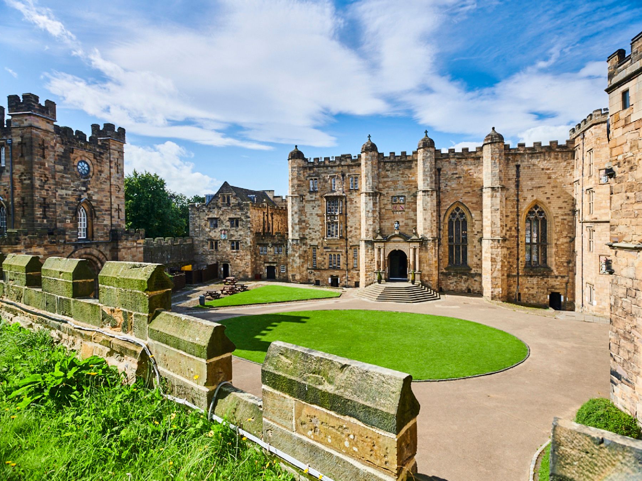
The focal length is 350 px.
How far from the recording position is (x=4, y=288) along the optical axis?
9.09 metres

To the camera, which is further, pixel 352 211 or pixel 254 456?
pixel 352 211

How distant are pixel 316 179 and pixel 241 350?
24830 mm

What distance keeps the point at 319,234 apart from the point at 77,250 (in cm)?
2192

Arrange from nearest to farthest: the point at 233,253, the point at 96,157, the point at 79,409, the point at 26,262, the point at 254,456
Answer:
the point at 254,456
the point at 79,409
the point at 26,262
the point at 96,157
the point at 233,253

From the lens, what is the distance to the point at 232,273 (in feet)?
139

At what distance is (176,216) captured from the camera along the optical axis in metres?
50.1

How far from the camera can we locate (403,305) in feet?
93.0

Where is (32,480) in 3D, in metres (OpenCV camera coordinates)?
(-2.53, 2.10, 3.06)

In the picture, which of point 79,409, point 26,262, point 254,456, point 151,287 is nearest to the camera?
point 254,456

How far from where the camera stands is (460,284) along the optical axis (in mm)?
33685

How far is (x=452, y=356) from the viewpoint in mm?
15792

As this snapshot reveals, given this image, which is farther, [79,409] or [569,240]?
[569,240]

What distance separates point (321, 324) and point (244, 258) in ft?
74.8

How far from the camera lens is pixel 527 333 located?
20.0 m

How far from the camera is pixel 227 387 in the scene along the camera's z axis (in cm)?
413

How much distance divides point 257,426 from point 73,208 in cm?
2763

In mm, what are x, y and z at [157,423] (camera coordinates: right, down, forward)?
(-1832, 2051, 3913)

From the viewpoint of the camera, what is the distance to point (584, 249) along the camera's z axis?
25132 mm

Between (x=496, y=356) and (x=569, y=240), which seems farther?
(x=569, y=240)

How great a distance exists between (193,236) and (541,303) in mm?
38107

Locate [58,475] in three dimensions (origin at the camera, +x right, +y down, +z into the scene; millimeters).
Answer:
(-2371, 2128, 3155)

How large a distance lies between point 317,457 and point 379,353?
43.8ft
